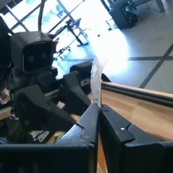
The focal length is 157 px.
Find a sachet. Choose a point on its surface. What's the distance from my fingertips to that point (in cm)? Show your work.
Where the fingertips would meet: pixel (101, 111), depth ≈ 10.9 cm
Sachet: pixel (96, 84), depth ≈ 10.1 cm
Ahead = object depth - fingertip depth = 10.1 - 10.9 = -0.8 cm
Right of the fingertips ≈ -0.4 cm
Down from the fingertips ≈ -1.9 cm
Straight-line distance = √(ahead² + right² + down²) = √((-0.8)² + (-0.4)² + (-1.9)²) = 2.1 cm
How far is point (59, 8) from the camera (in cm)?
443.8
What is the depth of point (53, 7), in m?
4.364
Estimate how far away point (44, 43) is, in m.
0.204
